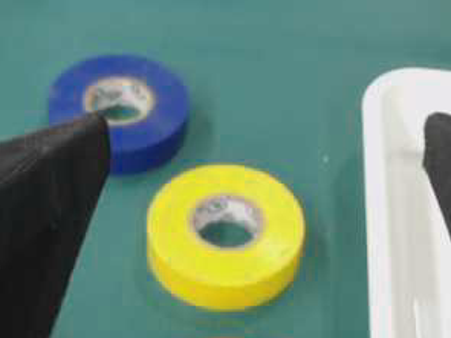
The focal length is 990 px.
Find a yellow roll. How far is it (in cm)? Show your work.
Pixel: (237, 277)
Edges: (147, 237), (303, 237)
Span in the image = 303 - 147 = 156 px
Real span ≈ 7.2 cm
Depth = focal length * real span / span in the image = 990 * 7.2 / 156 = 45.7 cm
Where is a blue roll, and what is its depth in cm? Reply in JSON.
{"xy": [142, 100], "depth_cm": 53.3}
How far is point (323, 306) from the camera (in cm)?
45.9
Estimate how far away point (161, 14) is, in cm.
61.1
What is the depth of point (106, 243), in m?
0.47
